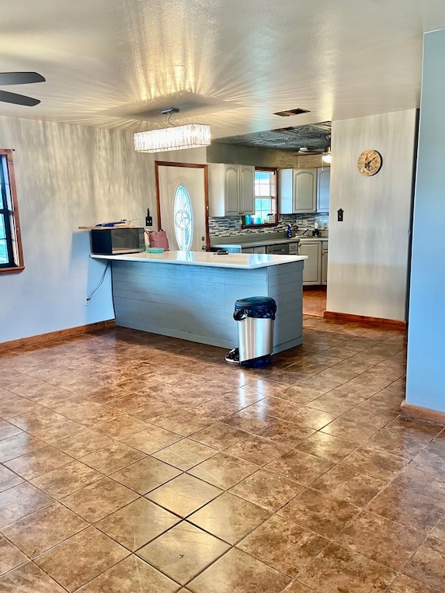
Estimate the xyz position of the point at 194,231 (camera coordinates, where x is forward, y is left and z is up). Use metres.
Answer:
(7.20, 0.43, 0.99)

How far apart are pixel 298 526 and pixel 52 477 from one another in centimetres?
132

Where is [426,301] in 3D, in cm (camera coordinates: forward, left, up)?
(297, -128, -3)

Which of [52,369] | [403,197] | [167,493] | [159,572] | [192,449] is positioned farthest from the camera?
[403,197]

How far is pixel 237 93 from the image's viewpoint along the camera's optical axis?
4.02 m

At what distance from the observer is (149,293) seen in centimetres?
556

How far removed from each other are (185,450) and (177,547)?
2.68 feet

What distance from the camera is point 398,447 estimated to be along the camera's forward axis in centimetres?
274

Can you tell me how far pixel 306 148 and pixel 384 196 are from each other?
322cm

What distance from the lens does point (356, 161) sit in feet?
18.2

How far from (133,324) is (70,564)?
13.4ft

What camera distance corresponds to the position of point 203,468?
2.55 meters

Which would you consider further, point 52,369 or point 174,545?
point 52,369

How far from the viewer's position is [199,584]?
5.72 ft

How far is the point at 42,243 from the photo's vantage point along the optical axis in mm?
5265

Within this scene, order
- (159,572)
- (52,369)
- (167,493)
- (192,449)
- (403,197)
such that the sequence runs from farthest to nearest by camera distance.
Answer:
(403,197)
(52,369)
(192,449)
(167,493)
(159,572)

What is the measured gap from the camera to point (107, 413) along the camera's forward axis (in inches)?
130

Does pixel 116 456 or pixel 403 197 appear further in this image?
pixel 403 197

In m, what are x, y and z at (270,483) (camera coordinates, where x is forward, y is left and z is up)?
(2.40, -0.25, -0.95)

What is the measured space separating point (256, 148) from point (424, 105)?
5.70 meters

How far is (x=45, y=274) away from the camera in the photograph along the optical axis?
210 inches

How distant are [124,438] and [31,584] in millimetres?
1174

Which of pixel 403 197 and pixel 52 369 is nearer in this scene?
pixel 52 369
